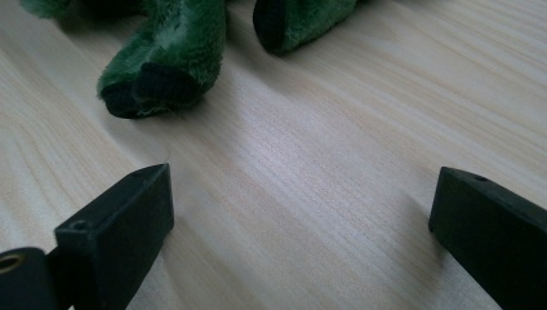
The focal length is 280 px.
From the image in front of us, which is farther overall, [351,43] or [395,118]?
[351,43]

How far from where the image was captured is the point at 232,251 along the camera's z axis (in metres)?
0.10

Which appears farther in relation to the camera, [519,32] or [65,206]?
[519,32]

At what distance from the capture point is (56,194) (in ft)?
0.34

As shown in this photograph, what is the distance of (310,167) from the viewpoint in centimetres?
10.9

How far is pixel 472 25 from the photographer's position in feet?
0.48

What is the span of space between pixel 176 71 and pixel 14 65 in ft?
0.33

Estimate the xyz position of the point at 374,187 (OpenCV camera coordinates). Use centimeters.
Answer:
(3.8, 1.2, 10.5)

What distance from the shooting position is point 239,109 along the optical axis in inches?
4.80

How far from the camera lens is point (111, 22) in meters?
0.15

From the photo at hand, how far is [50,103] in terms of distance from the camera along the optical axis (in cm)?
12.3

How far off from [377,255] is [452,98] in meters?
0.08

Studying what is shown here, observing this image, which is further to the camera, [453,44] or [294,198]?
[453,44]

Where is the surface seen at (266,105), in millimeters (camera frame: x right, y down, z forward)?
(-3, -22, 123)

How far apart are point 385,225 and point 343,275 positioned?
2.3 cm

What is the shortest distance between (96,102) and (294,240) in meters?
0.10

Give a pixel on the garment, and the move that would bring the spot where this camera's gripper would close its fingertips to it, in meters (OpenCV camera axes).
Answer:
(174, 44), offset (-0.042, -0.044, -0.018)

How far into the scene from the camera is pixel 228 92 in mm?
126
